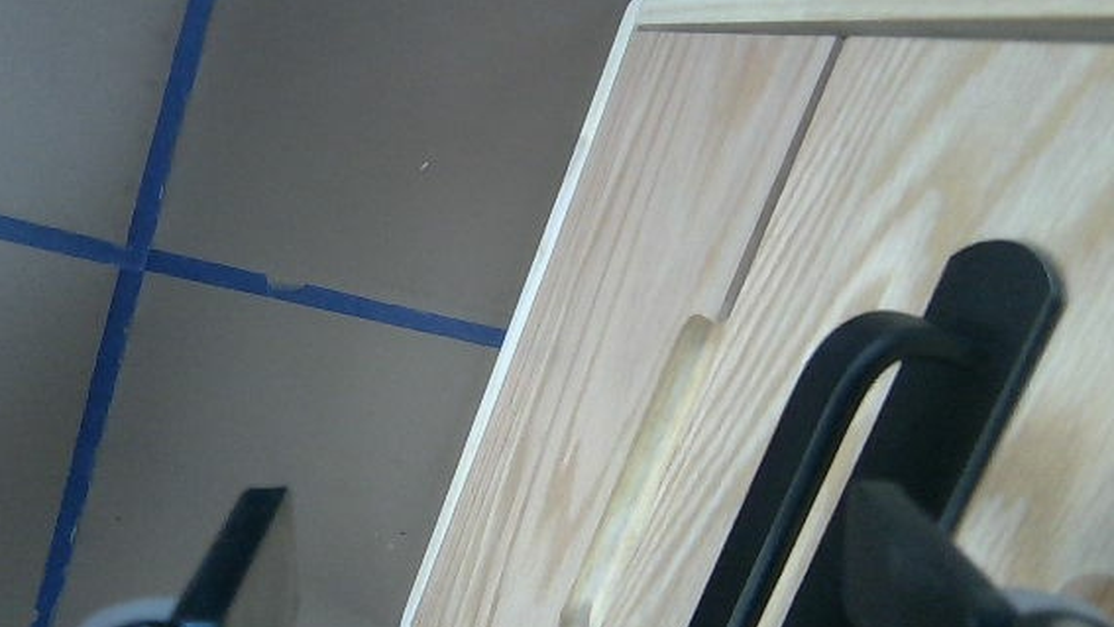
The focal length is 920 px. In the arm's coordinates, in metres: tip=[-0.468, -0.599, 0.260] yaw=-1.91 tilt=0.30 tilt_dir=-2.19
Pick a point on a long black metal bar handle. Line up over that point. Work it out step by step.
Long black metal bar handle: pixel (953, 342)
Going straight down, the gripper lands at: (367, 217)
Offset right in the picture ≈ 0.087 m
Offset up in the picture ≈ 0.017 m (as if seen from straight overhead; perspective puts the point's pixel below the landing spot)
Picture right, in the arm's axes = (cos(yaw), sin(yaw)) = (cos(-1.91), sin(-1.91)) = (-0.333, -0.943)
Picture up, in the arm's axes = (-sin(yaw), cos(yaw)) = (0.943, -0.333)
Move = offset right × picture right + offset up × picture up = 0.087 × (-0.333, -0.943) + 0.017 × (0.943, -0.333) = (-0.013, -0.088) m
Target = tip + move = (-0.468, -0.599) + (-0.013, -0.088) = (-0.481, -0.687) m
Length of the move = √((-0.013)² + (-0.088)²) = 0.089 m
Lined up before the move (within 0.02 m)? 0.089 ≥ 0.02, so no
